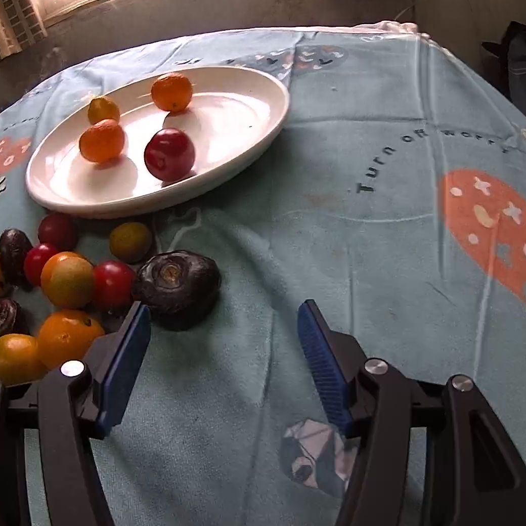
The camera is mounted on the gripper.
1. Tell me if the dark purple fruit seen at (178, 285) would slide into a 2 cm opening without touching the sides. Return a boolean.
False
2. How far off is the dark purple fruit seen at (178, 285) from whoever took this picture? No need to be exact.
Its depth is about 15 cm.
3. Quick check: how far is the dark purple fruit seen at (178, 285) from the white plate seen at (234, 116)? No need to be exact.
I get 20 cm.
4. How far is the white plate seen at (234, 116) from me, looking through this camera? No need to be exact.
29 cm or so.
